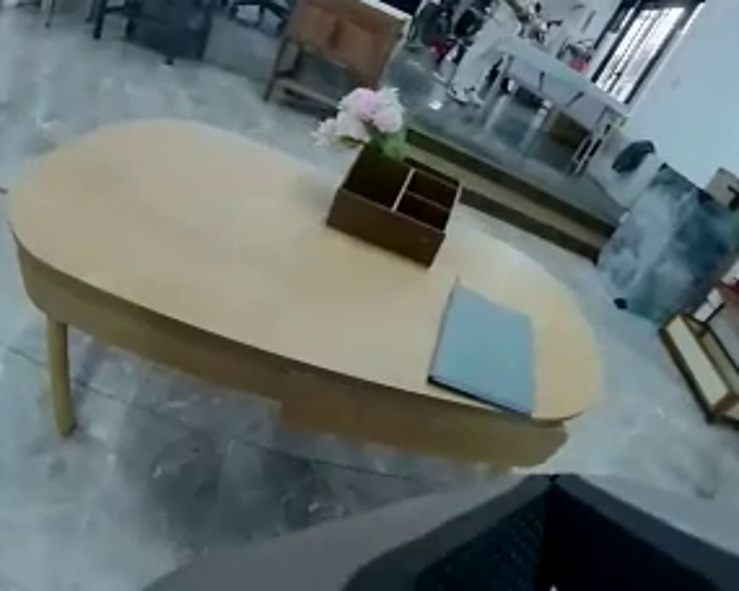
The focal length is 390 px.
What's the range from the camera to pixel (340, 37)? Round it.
2.1 metres
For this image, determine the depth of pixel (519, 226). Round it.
2.2 metres
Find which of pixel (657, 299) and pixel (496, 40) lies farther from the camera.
pixel (496, 40)
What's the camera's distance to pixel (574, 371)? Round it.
0.6 metres
